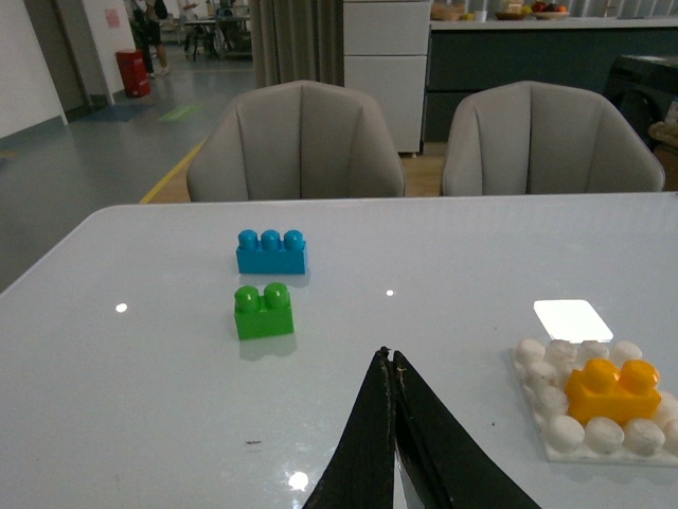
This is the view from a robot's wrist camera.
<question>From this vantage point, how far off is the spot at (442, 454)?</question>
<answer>6.8 cm</answer>
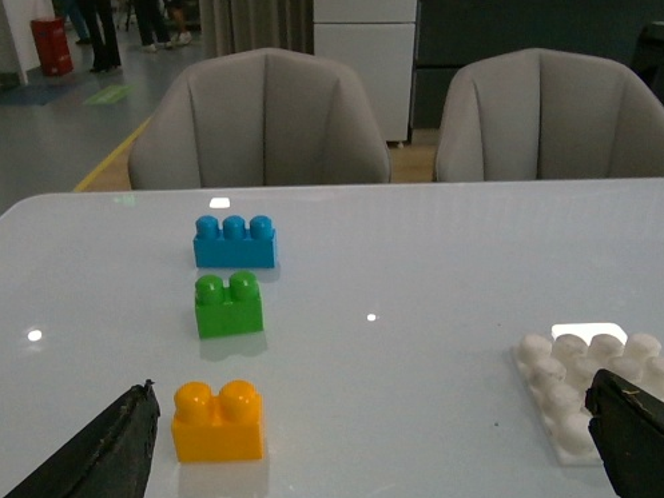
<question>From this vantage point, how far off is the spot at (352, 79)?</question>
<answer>100.2 cm</answer>
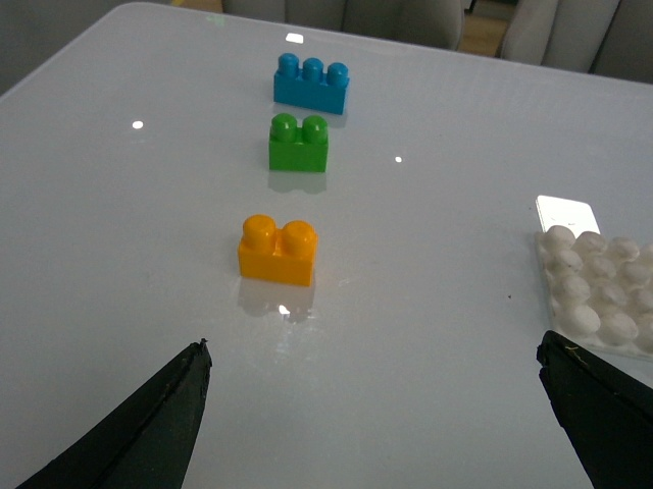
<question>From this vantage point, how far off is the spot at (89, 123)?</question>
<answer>49.1 cm</answer>
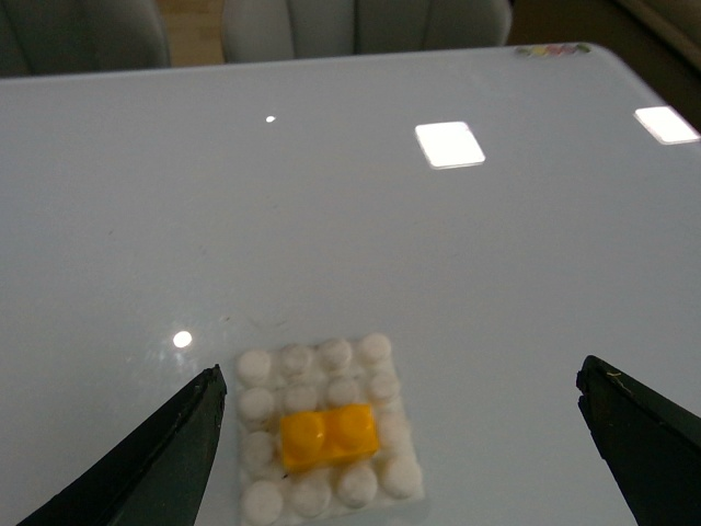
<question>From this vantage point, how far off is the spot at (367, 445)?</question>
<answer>27.8 cm</answer>
